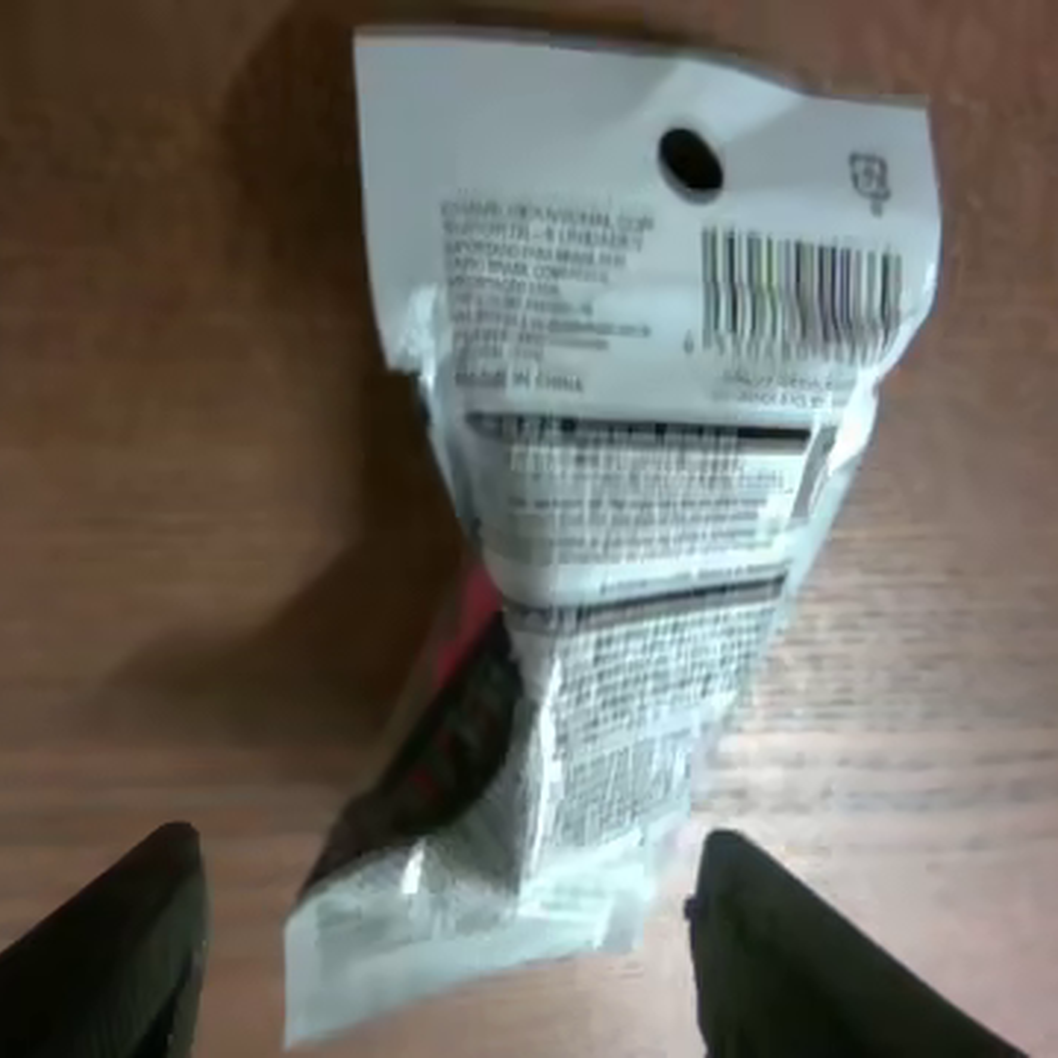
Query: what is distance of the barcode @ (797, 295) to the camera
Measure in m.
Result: 0.106 metres
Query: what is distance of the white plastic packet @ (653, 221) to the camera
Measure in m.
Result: 0.103 metres
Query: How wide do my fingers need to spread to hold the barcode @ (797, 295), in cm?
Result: 1.3 centimetres
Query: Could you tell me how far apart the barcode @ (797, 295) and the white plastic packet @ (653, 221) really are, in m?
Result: 0.019 metres
